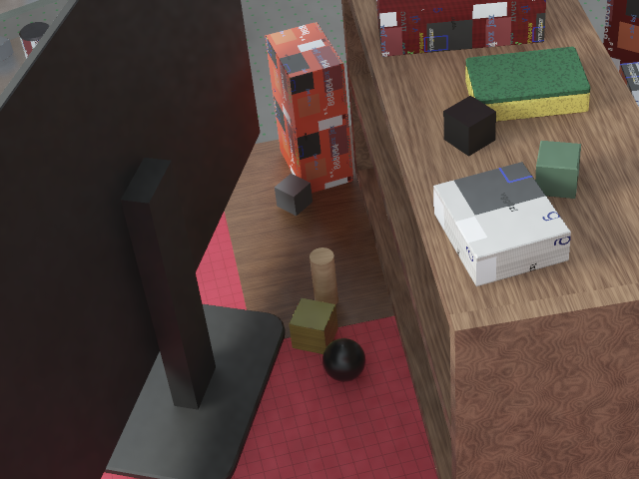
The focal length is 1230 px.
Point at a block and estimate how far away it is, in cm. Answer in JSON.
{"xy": [558, 169], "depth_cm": 94.2}
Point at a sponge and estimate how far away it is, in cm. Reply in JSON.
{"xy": [529, 83], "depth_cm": 102.9}
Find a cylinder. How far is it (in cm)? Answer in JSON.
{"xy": [323, 275], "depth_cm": 125.2}
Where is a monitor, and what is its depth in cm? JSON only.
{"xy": [126, 245], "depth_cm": 103.7}
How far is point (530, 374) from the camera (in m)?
0.92
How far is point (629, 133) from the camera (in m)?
1.01
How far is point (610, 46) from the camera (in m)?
1.33
